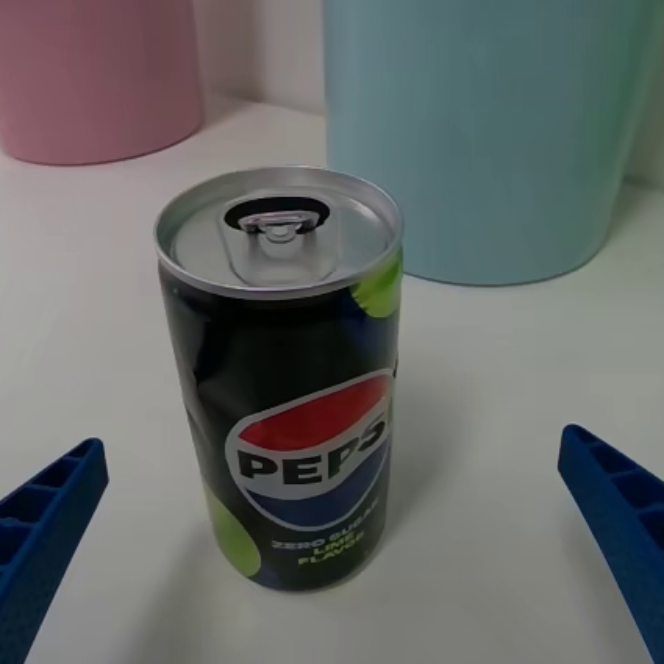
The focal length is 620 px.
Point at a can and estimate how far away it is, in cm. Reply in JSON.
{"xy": [285, 319], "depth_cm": 11.3}
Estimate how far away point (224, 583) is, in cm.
16.9
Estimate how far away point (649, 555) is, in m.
0.102
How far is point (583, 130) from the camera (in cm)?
24.6
